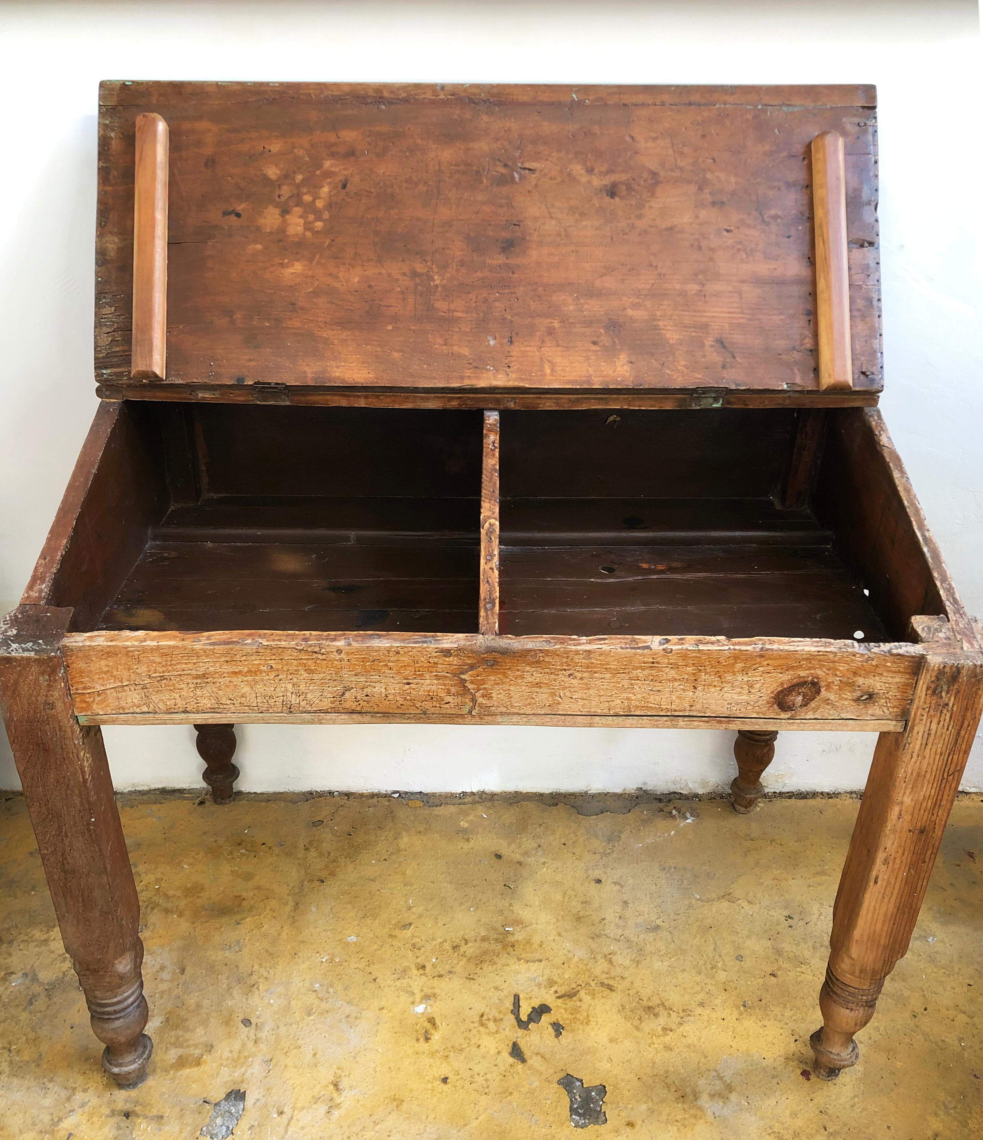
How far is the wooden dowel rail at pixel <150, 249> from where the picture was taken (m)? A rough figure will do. 1.39 metres.
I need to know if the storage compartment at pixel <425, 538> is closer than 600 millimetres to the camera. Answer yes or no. No.
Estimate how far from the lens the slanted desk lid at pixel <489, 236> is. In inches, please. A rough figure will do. 56 inches.
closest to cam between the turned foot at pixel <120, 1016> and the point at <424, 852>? The turned foot at pixel <120, 1016>.
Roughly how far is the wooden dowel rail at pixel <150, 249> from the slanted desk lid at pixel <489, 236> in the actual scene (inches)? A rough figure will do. 16 inches.
